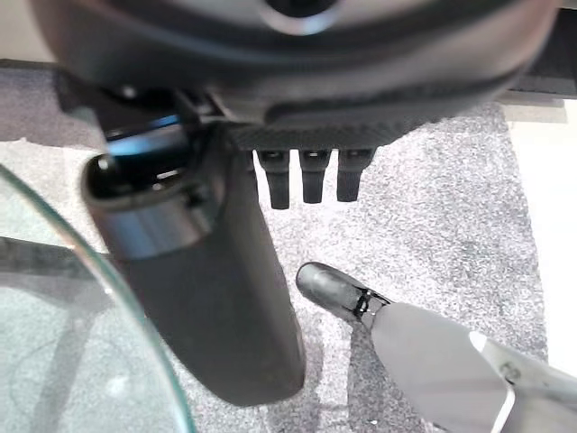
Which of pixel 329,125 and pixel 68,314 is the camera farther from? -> pixel 68,314
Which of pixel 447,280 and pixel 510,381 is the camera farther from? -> pixel 447,280
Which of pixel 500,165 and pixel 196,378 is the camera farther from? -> pixel 500,165
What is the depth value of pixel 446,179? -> 48.4 centimeters
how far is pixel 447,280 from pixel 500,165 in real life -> 23.8 centimeters
